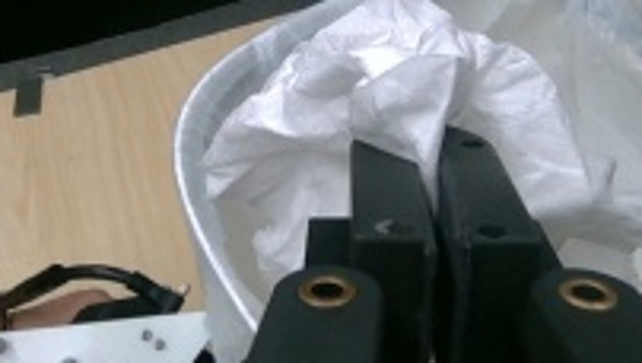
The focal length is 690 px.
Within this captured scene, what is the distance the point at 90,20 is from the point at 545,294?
1.420m

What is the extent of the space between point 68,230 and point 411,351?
1.547ft

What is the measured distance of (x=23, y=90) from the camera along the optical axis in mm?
600

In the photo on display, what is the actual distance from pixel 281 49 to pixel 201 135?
5.2 cm

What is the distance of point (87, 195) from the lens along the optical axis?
530 mm

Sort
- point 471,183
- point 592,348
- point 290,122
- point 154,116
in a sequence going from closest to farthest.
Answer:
point 592,348 → point 471,183 → point 290,122 → point 154,116

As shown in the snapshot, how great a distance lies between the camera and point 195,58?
62.1 cm

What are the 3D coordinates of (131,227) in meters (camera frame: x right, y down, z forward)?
(-0.137, 0.033, 0.512)

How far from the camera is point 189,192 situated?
222mm

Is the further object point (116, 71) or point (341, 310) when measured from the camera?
point (116, 71)

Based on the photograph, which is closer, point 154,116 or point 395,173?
point 395,173

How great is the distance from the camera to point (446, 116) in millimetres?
106

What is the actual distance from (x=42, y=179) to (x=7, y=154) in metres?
0.043

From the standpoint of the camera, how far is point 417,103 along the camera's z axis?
105mm

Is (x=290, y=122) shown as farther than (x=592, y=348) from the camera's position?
Yes

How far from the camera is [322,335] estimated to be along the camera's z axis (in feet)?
0.213

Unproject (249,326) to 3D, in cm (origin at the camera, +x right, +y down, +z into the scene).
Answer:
(-1.9, 3.9, 19.5)

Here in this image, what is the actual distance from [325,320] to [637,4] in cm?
25.5

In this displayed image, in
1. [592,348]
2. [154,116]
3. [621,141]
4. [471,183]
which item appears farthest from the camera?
[154,116]

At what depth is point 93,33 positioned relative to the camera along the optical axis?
1.391m

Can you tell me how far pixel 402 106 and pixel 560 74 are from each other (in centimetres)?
23.4

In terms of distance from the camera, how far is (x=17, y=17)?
1.295 meters

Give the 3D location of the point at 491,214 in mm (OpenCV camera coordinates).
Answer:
(20, 4, 80)
